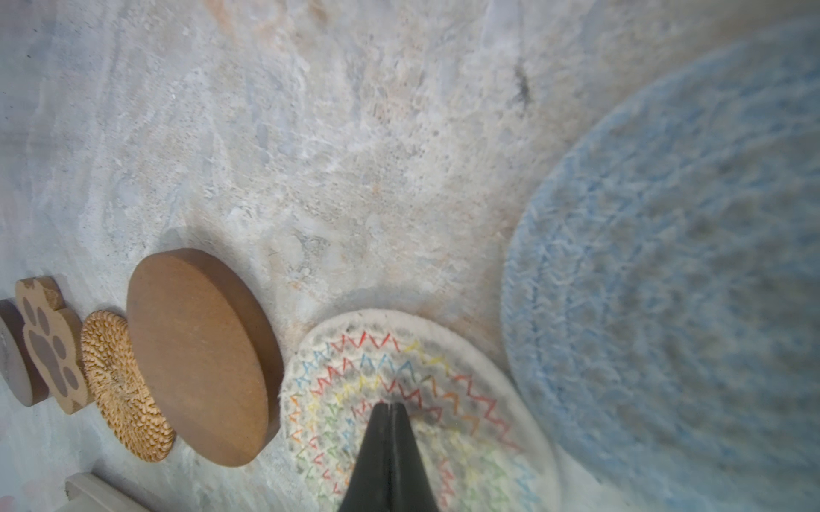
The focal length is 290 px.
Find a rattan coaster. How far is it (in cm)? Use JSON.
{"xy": [126, 406], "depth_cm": 20.6}
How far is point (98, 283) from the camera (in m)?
0.197
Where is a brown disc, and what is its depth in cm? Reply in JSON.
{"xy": [206, 349], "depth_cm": 13.6}
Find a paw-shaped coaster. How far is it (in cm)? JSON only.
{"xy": [52, 327], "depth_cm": 23.6}
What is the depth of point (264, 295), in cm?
12.7
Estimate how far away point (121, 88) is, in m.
0.141
